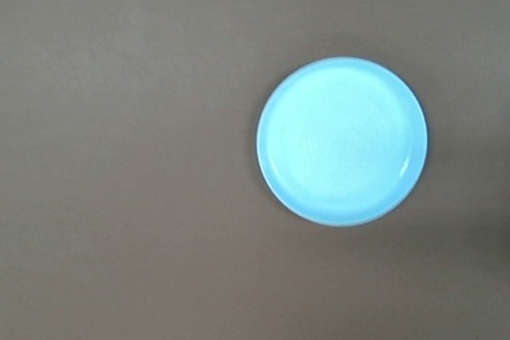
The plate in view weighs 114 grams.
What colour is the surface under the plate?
Greyish brown
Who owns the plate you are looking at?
I can't tell who owns the plate from what I see.
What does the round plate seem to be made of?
Glazed ceramic or plastic
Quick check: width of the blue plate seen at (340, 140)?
approximately 7.4 inches
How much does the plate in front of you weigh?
The plate weighs 114 grams.
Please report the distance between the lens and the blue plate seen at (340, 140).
approximately 23.5 inches
